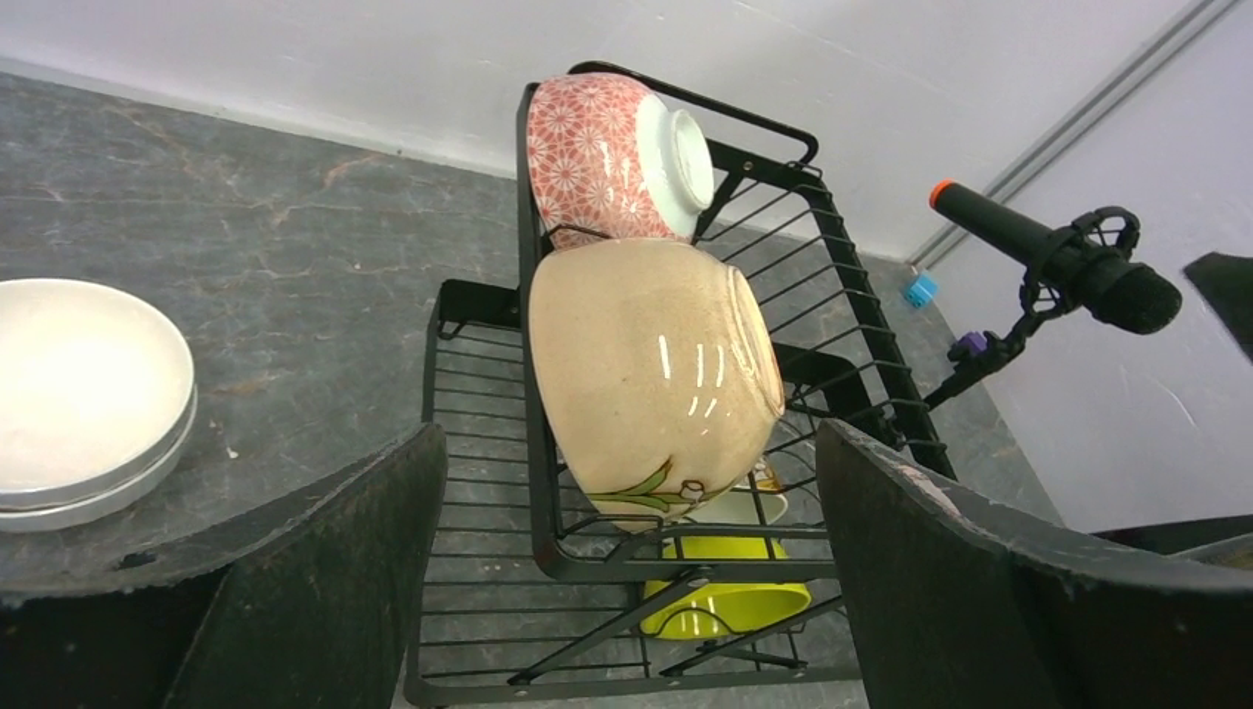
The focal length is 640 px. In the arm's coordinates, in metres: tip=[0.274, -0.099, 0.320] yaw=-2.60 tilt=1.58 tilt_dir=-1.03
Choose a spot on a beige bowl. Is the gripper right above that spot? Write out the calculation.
Beige bowl: pixel (655, 362)
Spot straight below the gripper: (402, 703)
Error right in the image ≈ 0.022 m
Error up in the image ≈ 0.048 m
Image right, in the arm's axes = (cos(yaw), sin(yaw)) = (cos(-2.60), sin(-2.60)) = (-0.857, -0.516)
Image up, in the arm's axes = (-sin(yaw), cos(yaw)) = (0.516, -0.857)
Move = error right × image right + error up × image up = 0.022 × (-0.857, -0.516) + 0.048 × (0.516, -0.857) = (0.006, -0.052) m
Goal = tip + move = (0.274, -0.099) + (0.006, -0.052) = (0.280, -0.151) m
Length of the move = √(0.006² + (-0.052)²) = 0.052 m
Lined up (within 0.02 m)? 0.052 ≥ 0.02, so no
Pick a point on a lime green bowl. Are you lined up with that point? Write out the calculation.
Lime green bowl: pixel (724, 609)
Spot straight below the gripper: (402, 703)
Error right in the image ≈ 0.205 m
Error up in the image ≈ 0.071 m
Image right, in the arm's axes = (cos(yaw), sin(yaw)) = (cos(-2.60), sin(-2.60)) = (-0.857, -0.516)
Image up, in the arm's axes = (-sin(yaw), cos(yaw)) = (0.516, -0.857)
Move = error right × image right + error up × image up = 0.205 × (-0.857, -0.516) + 0.071 × (0.516, -0.857) = (-0.139, -0.167) m
Goal = tip + move = (0.274, -0.099) + (-0.139, -0.167) = (0.135, -0.266) m
Length of the move = √((-0.139)² + (-0.167)²) = 0.217 m
Lined up (within 0.02 m)? 0.217 ≥ 0.02, so no
